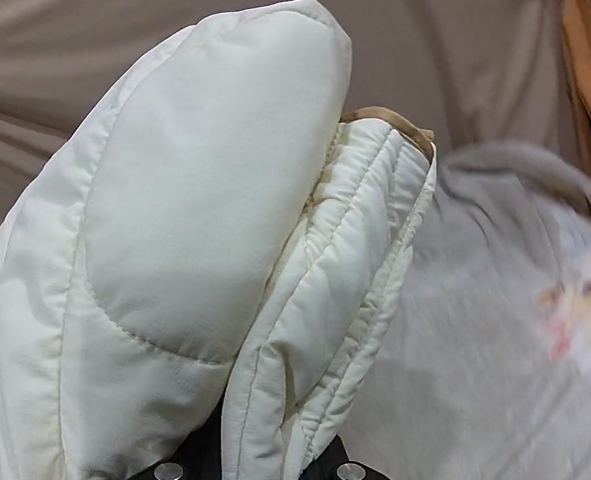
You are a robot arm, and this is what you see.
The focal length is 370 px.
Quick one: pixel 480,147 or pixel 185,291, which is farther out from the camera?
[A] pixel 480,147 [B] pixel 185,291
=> A
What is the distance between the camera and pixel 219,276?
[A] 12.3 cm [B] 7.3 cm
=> B
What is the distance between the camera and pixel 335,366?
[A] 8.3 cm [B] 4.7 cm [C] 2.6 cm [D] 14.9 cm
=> A
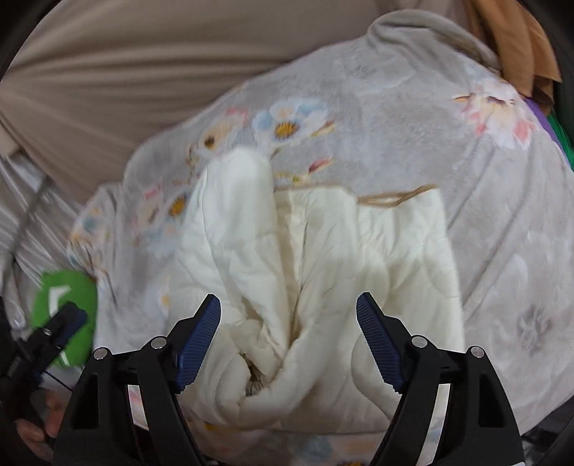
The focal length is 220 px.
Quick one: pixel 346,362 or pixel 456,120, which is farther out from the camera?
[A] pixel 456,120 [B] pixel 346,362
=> A
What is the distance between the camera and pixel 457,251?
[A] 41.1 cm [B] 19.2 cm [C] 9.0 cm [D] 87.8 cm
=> B
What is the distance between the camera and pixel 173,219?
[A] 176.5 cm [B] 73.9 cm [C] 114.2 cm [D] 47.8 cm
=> D
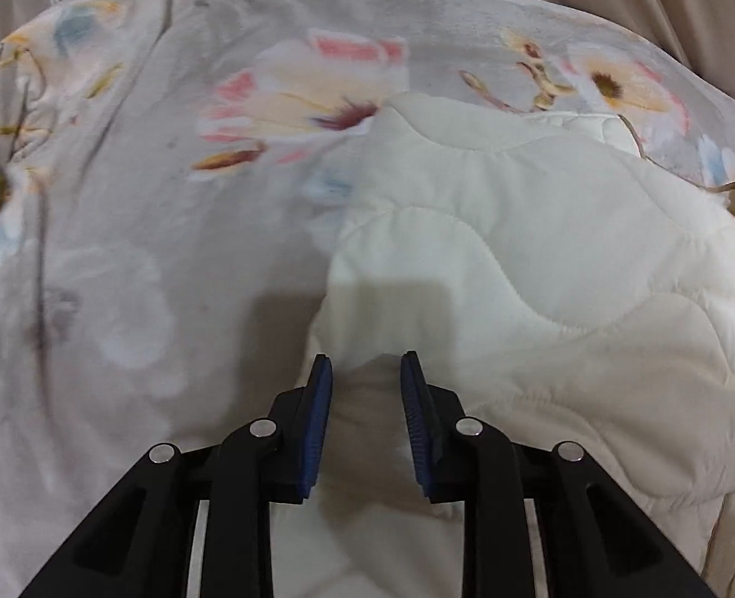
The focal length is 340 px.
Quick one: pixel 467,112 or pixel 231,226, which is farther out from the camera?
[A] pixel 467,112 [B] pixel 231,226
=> B
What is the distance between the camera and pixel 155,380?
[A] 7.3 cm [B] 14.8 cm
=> B
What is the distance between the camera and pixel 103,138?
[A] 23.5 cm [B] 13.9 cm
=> A
